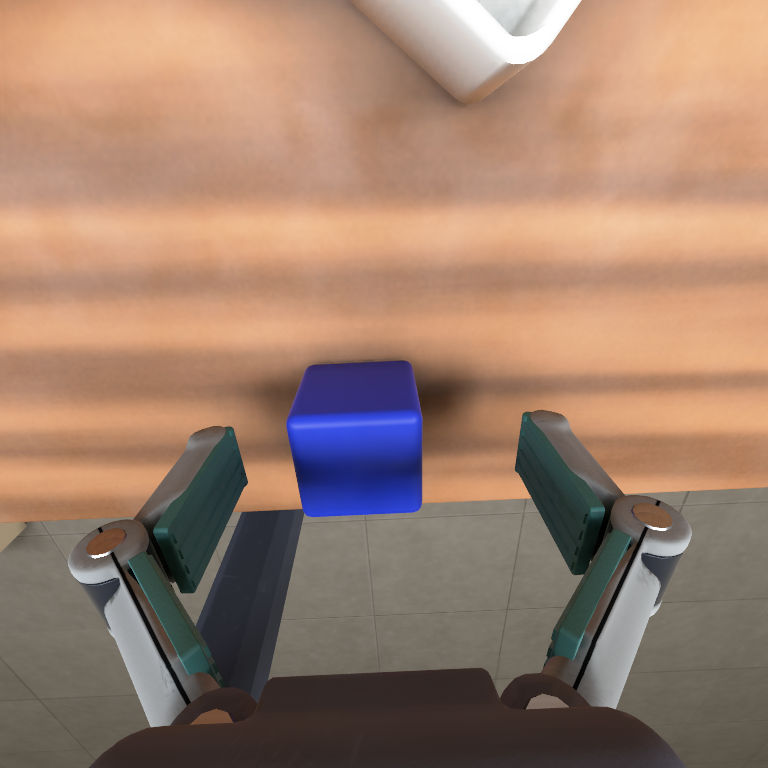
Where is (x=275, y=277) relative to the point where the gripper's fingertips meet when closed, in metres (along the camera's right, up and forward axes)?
(-0.039, 0.062, 0.010)

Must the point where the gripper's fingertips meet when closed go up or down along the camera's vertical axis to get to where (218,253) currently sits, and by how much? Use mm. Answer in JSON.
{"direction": "up", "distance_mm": 70}

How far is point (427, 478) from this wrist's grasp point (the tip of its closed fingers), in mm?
67

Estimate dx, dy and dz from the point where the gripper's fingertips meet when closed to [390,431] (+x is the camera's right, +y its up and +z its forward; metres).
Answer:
(0.004, 0.007, -0.011)

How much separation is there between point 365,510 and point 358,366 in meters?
0.055

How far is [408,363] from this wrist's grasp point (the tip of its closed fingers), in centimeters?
3.9

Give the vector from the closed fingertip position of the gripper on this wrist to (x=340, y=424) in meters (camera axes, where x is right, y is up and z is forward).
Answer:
(-0.012, 0.009, -0.012)

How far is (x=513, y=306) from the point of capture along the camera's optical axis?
152 mm

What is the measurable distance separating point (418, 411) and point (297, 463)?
0.045 metres

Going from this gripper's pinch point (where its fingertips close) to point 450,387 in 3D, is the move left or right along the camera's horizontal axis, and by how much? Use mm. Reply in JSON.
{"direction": "right", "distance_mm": 31}

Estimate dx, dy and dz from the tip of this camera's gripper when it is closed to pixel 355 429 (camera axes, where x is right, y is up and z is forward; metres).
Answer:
(-0.008, 0.007, -0.011)

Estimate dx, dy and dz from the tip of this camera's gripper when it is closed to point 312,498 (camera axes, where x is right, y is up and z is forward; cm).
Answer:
(-2.4, -1.9, 0.2)

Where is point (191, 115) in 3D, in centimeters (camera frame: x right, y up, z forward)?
(-6.1, 8.5, 12.1)

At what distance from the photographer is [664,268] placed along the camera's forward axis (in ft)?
0.478

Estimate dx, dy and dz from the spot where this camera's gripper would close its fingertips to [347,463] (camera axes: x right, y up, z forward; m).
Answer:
(-0.011, -0.005, -0.005)

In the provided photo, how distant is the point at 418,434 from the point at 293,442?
0.041 meters

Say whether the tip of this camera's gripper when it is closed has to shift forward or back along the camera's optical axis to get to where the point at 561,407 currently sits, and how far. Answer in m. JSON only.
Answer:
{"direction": "forward", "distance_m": 0.039}

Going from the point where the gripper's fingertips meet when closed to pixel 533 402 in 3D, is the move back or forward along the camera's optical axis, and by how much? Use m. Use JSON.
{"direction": "forward", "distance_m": 0.038}

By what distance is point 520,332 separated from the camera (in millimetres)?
157

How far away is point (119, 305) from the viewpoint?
149 mm
